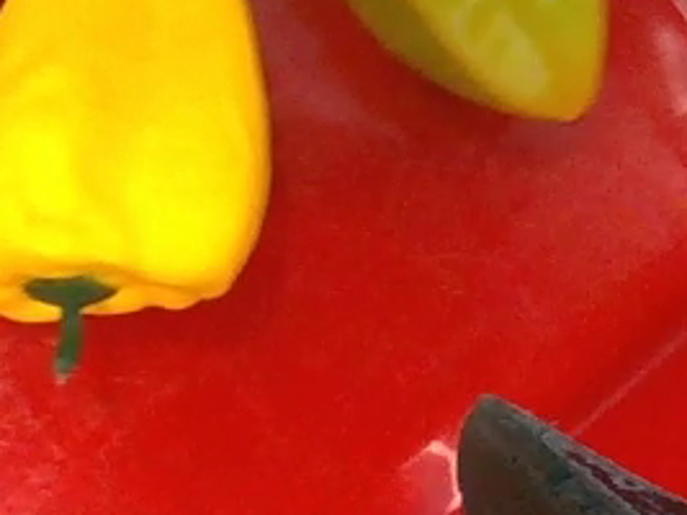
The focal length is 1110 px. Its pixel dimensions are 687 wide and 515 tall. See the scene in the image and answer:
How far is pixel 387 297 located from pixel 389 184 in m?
0.031

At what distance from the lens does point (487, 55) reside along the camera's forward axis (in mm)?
272

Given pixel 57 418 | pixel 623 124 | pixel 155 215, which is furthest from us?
pixel 623 124

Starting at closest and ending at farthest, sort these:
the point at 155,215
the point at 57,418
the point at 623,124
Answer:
the point at 155,215 < the point at 57,418 < the point at 623,124

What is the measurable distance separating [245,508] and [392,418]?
47 millimetres

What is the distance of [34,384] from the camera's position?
0.941 feet

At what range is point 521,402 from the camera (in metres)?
0.314

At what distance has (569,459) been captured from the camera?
11.7cm

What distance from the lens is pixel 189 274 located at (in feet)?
0.765

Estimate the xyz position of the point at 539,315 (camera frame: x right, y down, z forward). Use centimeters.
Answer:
(5.2, 1.6, 31.5)

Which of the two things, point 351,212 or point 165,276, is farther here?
point 351,212

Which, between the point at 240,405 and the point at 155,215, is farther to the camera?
the point at 240,405

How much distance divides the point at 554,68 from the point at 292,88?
6.8 cm

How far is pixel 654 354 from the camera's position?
322mm

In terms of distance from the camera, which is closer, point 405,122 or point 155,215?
point 155,215

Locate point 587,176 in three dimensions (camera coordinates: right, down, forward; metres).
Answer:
(0.066, -0.022, 0.318)

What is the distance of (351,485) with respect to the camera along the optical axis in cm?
30.4

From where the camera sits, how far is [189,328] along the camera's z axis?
0.967ft

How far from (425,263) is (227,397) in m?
0.065

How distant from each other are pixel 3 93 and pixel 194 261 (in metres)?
0.053

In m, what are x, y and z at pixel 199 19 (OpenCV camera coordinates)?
(-0.032, -0.052, 0.241)

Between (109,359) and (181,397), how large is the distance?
0.072 feet

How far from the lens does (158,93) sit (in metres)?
0.231
